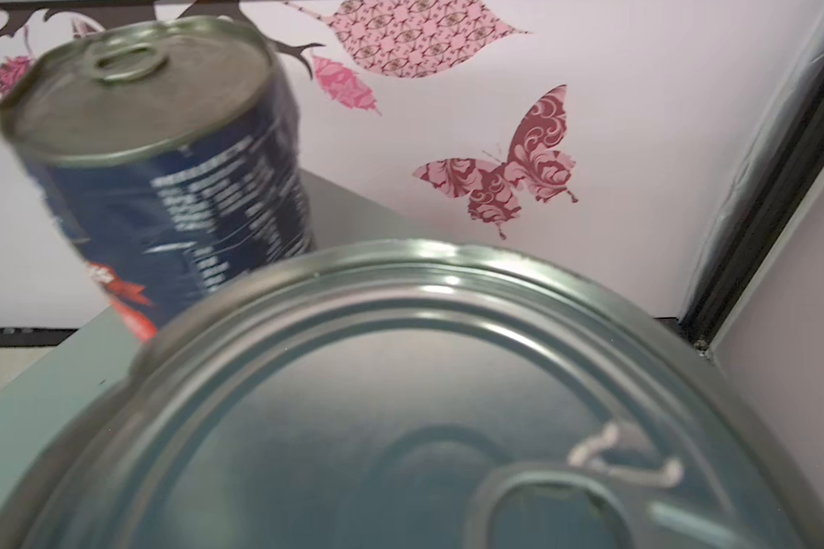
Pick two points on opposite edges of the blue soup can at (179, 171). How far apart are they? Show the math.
Physical size ≈ 8.7 cm
Endpoints: (104, 32), (236, 275)
Apparent size = √((236 − 104)² + (275 − 32)²) = 277 px
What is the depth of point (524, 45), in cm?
43.7
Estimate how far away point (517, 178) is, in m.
0.538
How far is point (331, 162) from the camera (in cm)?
51.9
